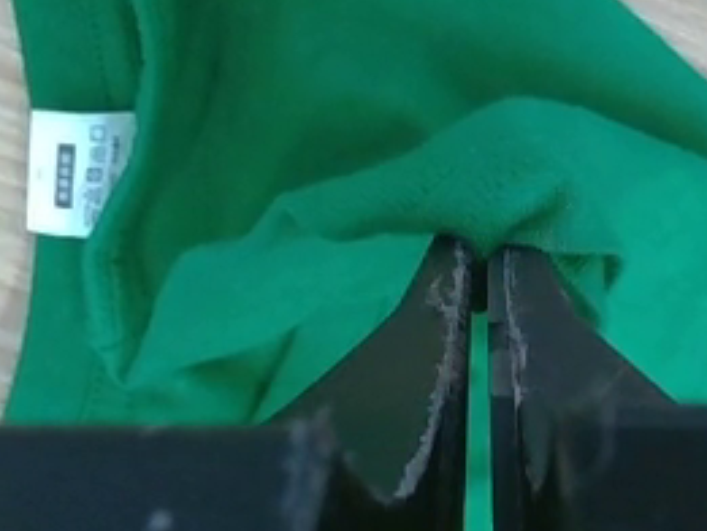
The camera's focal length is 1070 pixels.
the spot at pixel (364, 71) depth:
25 centimetres
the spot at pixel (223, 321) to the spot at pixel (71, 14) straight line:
8 centimetres
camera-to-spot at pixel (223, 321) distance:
26 centimetres
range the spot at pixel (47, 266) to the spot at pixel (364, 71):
9 centimetres
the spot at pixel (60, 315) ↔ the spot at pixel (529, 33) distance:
13 centimetres
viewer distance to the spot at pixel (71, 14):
24 centimetres
